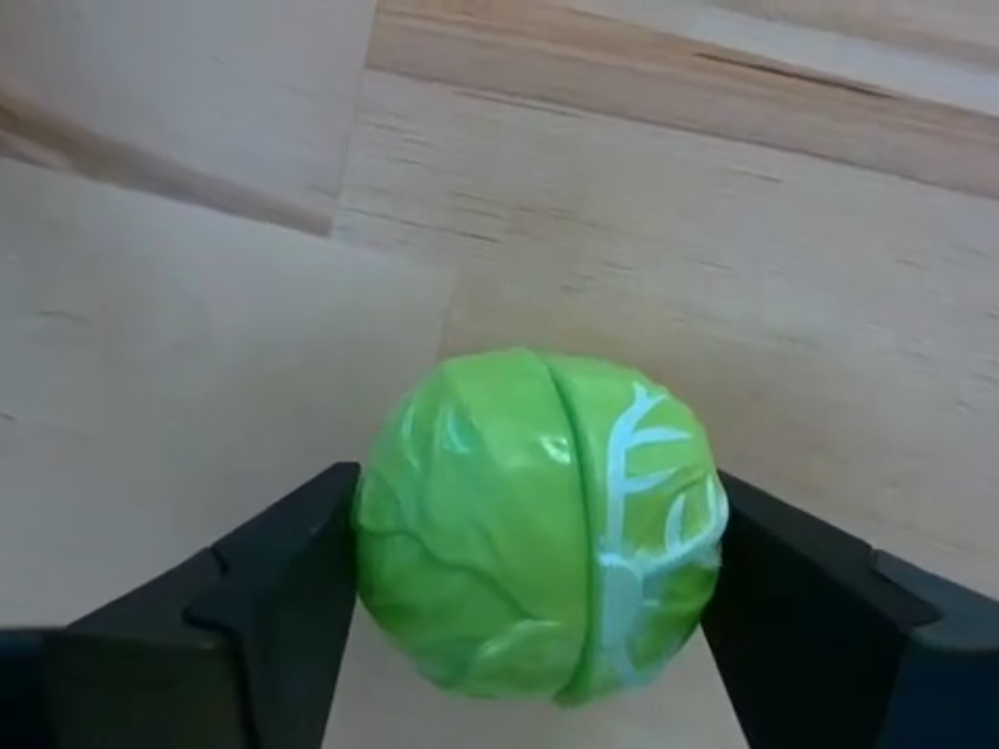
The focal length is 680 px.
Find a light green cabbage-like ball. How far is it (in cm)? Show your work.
Pixel: (542, 510)
Edges: (356, 503), (719, 553)
Apparent size = √((719 - 356)² + (553 - 503)²) = 366 px
True size ≈ 4.9 cm
Depth = focal length · true size / apparent size = 680 · 4.9 / 366 = 9.1 cm
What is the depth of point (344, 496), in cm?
9.2
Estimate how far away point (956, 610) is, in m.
0.06
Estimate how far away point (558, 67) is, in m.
0.11
